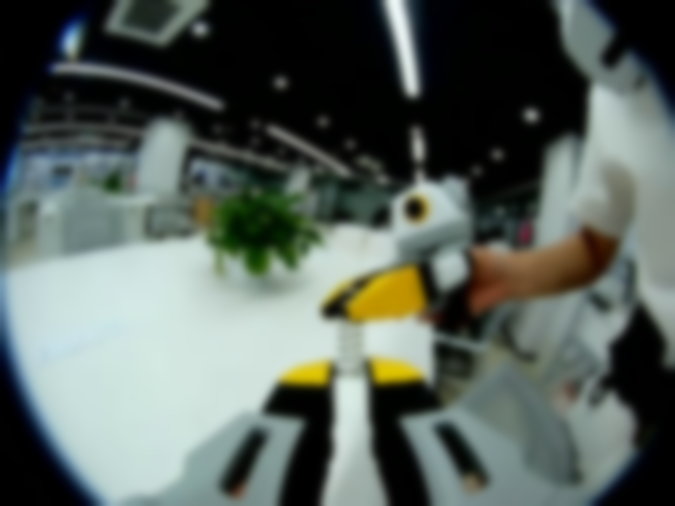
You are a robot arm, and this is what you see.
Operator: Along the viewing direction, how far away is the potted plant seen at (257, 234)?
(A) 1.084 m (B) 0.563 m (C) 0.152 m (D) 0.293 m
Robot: B
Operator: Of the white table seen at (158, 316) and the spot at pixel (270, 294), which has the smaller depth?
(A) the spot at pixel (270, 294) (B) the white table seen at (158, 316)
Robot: B
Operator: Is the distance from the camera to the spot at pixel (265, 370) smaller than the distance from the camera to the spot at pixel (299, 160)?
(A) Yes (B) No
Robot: A
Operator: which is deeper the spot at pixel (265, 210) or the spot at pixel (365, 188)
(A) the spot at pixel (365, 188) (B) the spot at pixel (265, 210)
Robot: A
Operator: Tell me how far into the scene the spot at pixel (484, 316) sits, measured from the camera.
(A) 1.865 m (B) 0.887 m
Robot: B
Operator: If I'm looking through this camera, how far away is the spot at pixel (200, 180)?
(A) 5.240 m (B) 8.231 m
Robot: A
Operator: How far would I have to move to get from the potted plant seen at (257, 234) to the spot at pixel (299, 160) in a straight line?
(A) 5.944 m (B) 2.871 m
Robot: A
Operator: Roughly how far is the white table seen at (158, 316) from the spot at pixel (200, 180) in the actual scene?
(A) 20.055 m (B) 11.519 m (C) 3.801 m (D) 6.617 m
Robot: D
